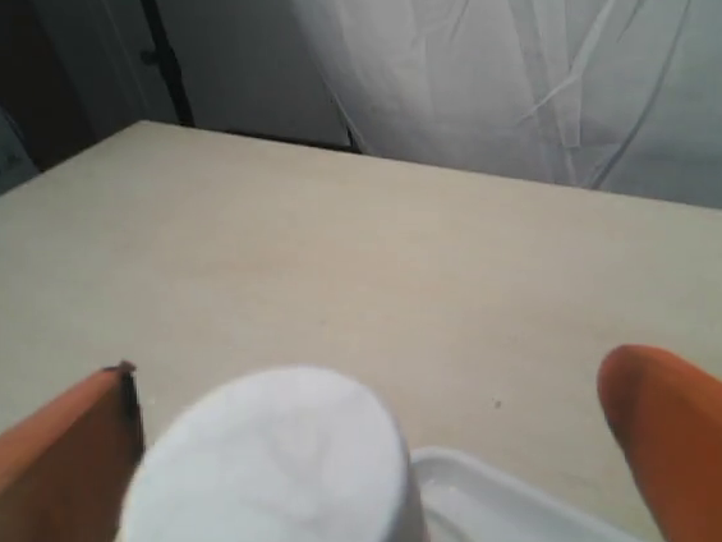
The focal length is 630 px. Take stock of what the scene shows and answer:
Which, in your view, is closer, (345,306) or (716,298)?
(716,298)

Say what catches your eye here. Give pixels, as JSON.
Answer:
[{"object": "white cap", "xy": [272, 472]}]

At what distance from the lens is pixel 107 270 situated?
580mm

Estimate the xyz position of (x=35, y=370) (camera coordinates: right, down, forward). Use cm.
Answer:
(-24.2, 7.3, 48.5)

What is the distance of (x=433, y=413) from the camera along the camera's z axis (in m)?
0.380

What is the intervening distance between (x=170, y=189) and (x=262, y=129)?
59.1 centimetres

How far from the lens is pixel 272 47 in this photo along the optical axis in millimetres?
1098

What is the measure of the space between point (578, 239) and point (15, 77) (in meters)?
1.494

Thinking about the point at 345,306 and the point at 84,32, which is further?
the point at 84,32

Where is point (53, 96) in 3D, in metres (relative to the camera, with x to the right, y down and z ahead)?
(-0.785, -0.446, 1.621)

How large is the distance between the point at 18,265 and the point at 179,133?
0.950 ft

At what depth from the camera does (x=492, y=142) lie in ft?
2.144

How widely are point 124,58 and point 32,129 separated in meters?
0.325

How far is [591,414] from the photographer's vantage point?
0.359m

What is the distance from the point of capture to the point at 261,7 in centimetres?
105.3

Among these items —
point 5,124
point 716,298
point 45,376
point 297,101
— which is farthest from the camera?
point 5,124

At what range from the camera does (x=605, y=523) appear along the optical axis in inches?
2.63

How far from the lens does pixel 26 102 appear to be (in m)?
1.551
